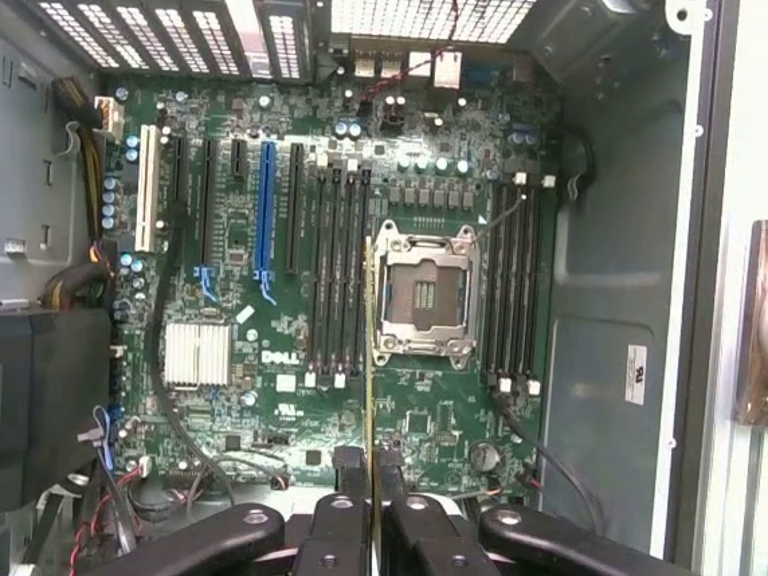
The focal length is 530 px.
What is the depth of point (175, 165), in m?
0.365
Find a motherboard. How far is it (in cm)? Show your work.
Pixel: (367, 189)
Opposite edges: (323, 485), (333, 77)
Span in the image = √((333 - 323)² + (485 - 77)²) = 408 px
Actual span ≈ 29.2 cm
Distance from the camera = focal length × actual span / span in the image = 530 × 29.2 / 408 = 37.9 cm
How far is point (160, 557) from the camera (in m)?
0.087
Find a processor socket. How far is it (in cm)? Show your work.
Pixel: (426, 275)
Opposite edges: (424, 355), (428, 235)
Span in the image = √((428 - 424)² + (355 - 235)²) = 120 px
Actual span ≈ 8.5 cm
Distance from the camera = focal length × actual span / span in the image = 530 × 8.5 / 120 = 37.5 cm
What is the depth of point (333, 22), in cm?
32.0
